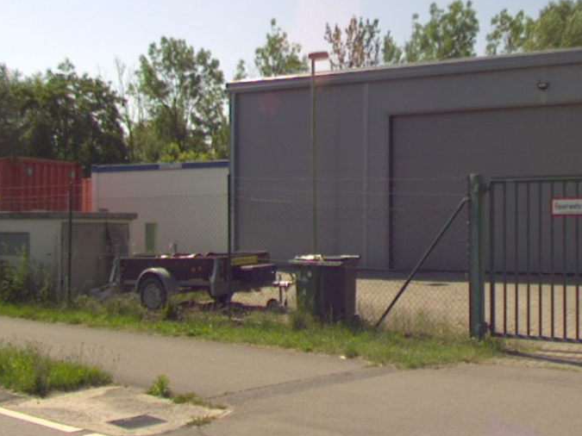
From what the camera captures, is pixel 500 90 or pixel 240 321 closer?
pixel 240 321

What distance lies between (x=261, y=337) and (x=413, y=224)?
29.1ft

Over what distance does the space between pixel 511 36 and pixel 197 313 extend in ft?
153

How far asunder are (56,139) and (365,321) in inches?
2112

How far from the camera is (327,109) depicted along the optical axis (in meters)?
19.9

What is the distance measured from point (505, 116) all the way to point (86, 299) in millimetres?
9252

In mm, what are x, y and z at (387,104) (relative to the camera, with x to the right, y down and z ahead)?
(2175, -2457, 19152)

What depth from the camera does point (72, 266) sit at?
50.3 feet

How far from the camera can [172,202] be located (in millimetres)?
24835

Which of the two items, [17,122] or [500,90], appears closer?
[500,90]

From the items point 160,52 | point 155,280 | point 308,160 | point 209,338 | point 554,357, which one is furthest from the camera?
point 160,52

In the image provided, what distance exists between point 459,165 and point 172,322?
844 centimetres

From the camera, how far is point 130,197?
25617 millimetres

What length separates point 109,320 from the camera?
12.8 m

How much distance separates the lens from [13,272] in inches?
605

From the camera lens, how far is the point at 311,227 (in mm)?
19409

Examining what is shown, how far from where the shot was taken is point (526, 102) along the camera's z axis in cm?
1758

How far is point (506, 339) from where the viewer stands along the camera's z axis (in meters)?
9.62

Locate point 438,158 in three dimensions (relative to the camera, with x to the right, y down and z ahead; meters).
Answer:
(3.22, -1.26, 18.69)

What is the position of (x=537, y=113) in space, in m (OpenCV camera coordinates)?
(5.12, -2.11, 17.64)

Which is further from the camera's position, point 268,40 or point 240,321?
point 268,40

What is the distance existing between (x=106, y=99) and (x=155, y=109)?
15.5 ft

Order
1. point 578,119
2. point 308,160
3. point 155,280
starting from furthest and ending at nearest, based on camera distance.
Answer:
point 308,160 > point 578,119 > point 155,280
